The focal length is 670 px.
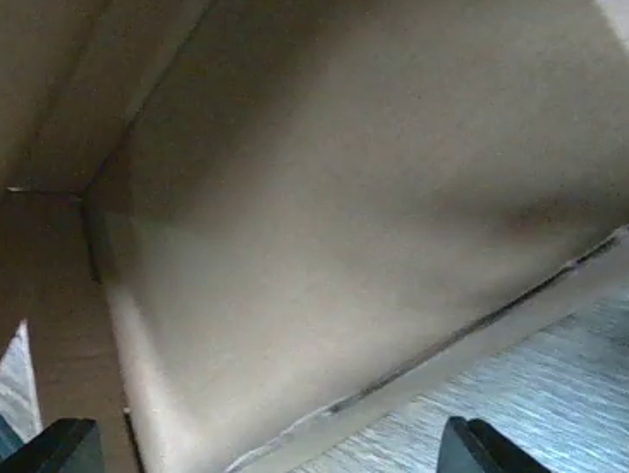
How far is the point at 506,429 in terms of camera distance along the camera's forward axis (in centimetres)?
12.7

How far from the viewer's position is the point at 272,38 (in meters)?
0.18

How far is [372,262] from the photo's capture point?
15.1 cm

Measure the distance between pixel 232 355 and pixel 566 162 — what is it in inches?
4.18

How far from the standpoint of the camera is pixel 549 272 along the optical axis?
0.12m

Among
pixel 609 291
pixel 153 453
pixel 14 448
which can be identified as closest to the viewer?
pixel 609 291

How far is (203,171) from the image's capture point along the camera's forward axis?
0.20m

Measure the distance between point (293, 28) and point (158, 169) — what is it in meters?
0.07

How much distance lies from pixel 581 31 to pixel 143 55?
13.7 centimetres

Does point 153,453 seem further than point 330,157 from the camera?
Yes

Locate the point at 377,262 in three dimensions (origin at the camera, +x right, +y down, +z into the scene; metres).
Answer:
(0.014, 0.006, 0.150)

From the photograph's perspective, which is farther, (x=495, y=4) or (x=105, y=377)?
(x=105, y=377)

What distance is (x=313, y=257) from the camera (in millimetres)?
166

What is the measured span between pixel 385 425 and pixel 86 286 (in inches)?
5.38

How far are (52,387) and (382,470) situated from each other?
12.2cm

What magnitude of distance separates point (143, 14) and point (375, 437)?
133 mm

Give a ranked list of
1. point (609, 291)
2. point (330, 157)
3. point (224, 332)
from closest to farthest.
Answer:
1. point (609, 291)
2. point (330, 157)
3. point (224, 332)

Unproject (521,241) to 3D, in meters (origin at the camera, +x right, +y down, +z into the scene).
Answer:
(0.037, 0.001, 0.125)

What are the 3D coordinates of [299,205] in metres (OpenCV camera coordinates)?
(-0.004, -0.008, 0.169)

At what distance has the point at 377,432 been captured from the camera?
14.9 centimetres

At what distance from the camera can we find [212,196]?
197 mm

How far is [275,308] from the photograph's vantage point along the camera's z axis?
0.574 feet

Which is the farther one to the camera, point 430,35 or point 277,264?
point 277,264
